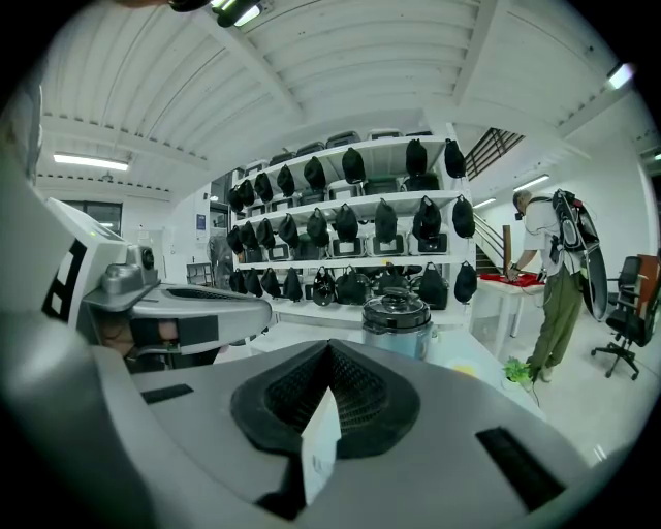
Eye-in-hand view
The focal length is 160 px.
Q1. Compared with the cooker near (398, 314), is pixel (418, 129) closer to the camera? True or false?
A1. False

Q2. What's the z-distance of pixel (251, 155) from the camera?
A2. 2.014 metres

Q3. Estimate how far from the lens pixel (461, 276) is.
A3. 0.793 metres

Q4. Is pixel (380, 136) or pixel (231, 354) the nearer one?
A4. Pixel (380, 136)

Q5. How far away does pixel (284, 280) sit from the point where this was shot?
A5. 1.292 metres

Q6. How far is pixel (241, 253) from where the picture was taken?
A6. 1.431 metres

